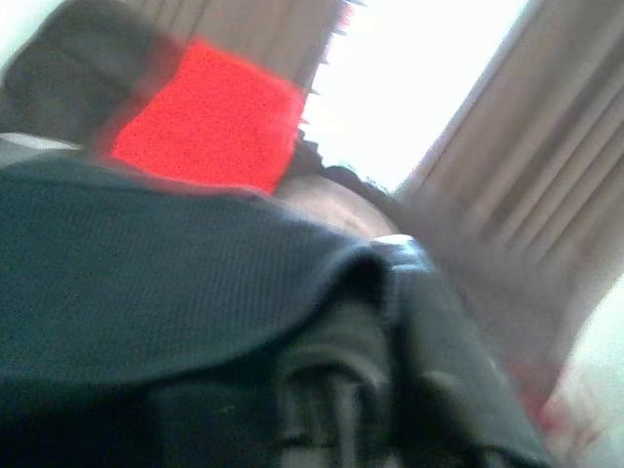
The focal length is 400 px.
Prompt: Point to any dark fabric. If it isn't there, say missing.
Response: (146, 284)

